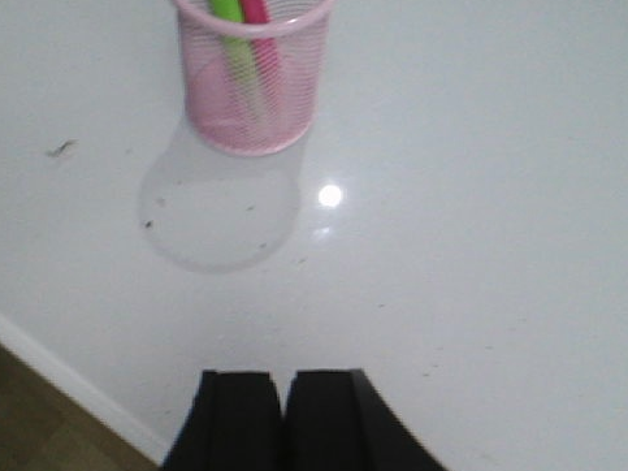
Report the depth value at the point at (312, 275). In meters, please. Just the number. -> 0.345
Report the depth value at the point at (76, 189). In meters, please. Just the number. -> 0.359
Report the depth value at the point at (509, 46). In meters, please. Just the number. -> 0.440
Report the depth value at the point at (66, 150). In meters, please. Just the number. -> 0.371
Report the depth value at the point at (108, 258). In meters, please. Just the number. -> 0.340
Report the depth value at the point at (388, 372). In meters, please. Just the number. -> 0.322
